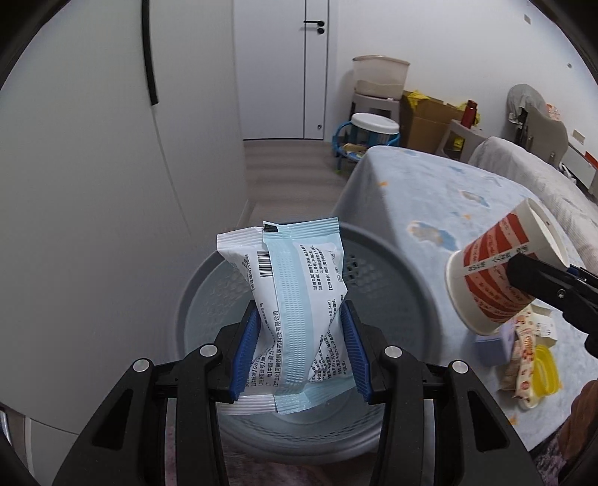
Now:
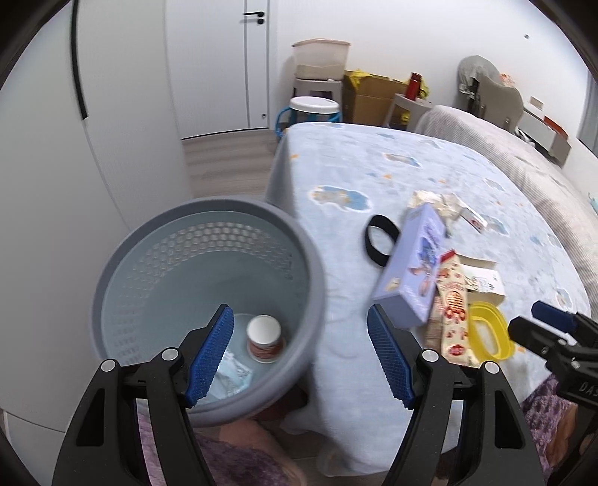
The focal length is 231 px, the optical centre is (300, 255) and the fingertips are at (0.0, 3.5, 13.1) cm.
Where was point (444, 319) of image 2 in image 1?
[521, 360]
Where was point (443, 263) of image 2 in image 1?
[521, 311]
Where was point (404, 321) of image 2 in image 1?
[494, 360]
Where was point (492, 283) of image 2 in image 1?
[550, 329]
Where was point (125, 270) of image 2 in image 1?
[211, 284]
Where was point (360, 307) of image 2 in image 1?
[460, 347]
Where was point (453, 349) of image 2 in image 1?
[523, 384]
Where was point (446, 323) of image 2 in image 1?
[522, 363]
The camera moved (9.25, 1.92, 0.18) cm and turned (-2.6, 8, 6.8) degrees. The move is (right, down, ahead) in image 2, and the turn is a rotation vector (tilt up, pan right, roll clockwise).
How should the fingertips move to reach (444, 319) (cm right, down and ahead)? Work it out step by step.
Same point in image 1: (521, 360)
Lens distortion: too large to triangulate
Depth ~ 16.4 cm
Right of the camera ~ 12.4 cm
Down from the camera ~ 5.5 cm
From the fingertips = (right, down, depth) - fingertips = (12.4, 5.5, 16.4) - (0.0, 3.5, 13.1) = (12.4, 2.0, 3.3) cm
Between the fingers? no
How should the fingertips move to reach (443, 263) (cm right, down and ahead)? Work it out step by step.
Same point in image 1: (521, 311)
Lens distortion: too large to triangulate
Depth ~ 21.3 cm
Right of the camera ~ 15.4 cm
Down from the camera ~ 0.9 cm
From the fingertips = (right, down, depth) - fingertips = (15.4, 0.9, 21.3) - (0.0, 3.5, 13.1) = (15.4, -2.6, 8.2) cm
Between the fingers? no
